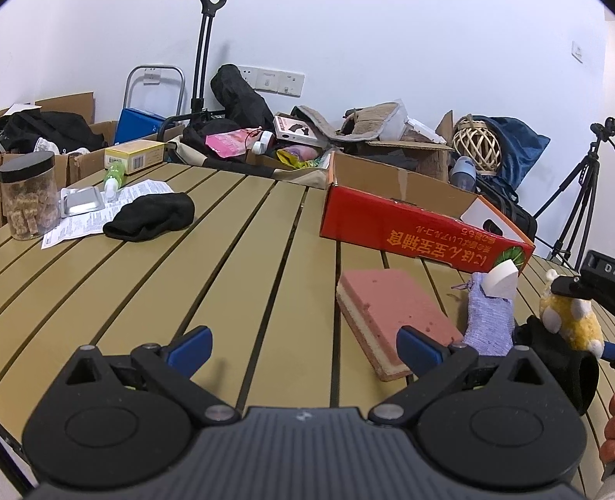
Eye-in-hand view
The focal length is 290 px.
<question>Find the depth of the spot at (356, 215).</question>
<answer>Maybe 347 mm.</answer>
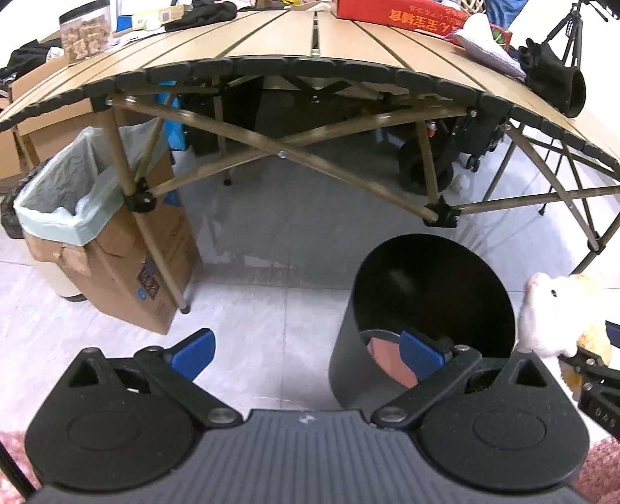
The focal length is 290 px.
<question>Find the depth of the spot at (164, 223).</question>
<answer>Maybe 464 mm.</answer>
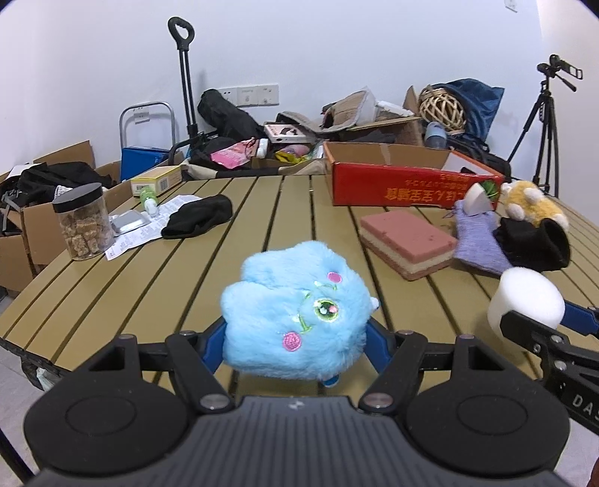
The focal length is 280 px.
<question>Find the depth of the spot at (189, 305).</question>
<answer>Maybe 248 mm.</answer>
